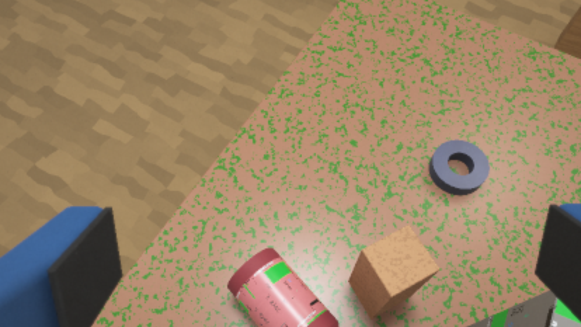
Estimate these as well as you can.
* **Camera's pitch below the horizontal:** 62°
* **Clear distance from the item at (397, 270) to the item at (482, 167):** 11.9cm
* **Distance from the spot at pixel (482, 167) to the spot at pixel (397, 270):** 23.0cm
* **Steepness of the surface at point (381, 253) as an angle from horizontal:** 0°
